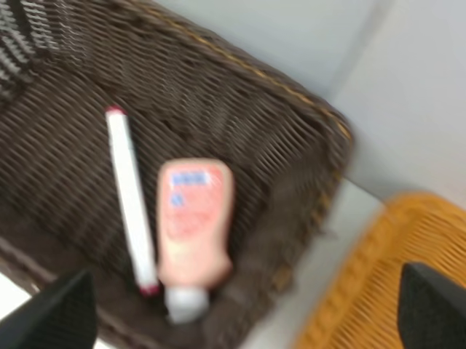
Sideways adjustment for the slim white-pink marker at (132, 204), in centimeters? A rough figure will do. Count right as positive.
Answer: -8
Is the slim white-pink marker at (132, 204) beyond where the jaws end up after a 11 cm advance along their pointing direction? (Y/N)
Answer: Y.
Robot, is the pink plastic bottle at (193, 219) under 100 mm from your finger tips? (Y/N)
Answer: N.
